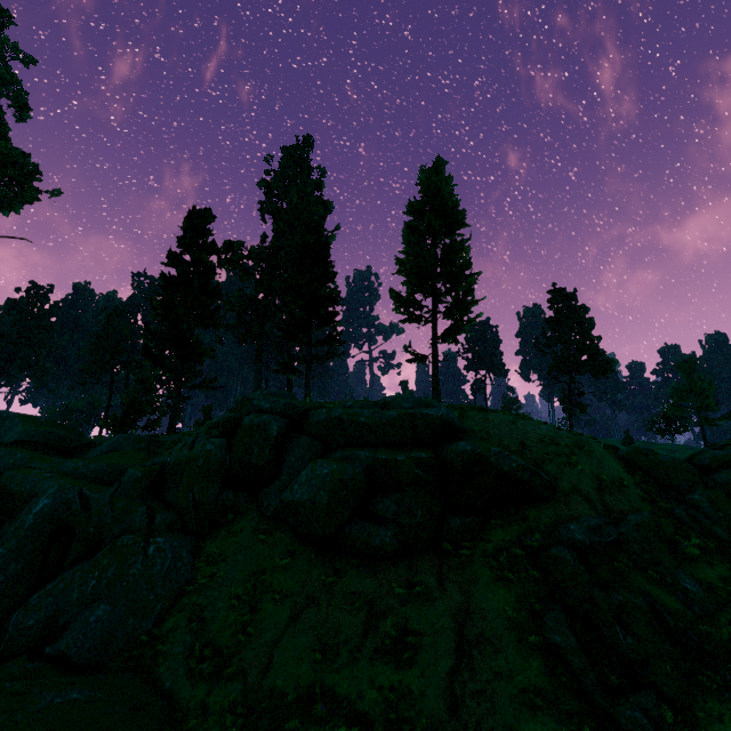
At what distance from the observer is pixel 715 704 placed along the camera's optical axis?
7.12 metres

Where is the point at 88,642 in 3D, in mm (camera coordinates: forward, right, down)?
(9922, -7519, 7519)

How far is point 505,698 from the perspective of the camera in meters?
7.21

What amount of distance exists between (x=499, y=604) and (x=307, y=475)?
19.5 feet

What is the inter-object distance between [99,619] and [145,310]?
2980 inches

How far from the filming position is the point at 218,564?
11.4m

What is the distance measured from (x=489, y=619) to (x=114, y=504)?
12879 mm

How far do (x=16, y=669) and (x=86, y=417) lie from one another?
64.8 metres

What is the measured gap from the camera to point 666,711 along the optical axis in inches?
265

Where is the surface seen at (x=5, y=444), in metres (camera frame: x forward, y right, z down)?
(16.88, -16.64, 3.67)

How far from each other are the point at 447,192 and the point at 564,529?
19.9 meters

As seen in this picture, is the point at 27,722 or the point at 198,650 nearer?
the point at 27,722

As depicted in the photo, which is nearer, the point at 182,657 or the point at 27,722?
the point at 27,722

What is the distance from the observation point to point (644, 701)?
22.2 feet

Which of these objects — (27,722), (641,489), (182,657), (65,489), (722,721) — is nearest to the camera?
(27,722)

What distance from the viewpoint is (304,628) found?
29.8ft

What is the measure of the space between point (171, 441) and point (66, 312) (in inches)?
2909

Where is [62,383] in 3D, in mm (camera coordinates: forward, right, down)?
(71312, -59167, 3454)

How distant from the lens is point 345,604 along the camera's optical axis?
9242mm

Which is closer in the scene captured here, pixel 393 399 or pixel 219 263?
pixel 393 399

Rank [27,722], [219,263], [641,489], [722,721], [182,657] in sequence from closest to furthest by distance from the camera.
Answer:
1. [27,722]
2. [722,721]
3. [182,657]
4. [641,489]
5. [219,263]

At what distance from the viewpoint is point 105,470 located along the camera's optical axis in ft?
50.2

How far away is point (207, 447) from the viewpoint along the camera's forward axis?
45.4 feet
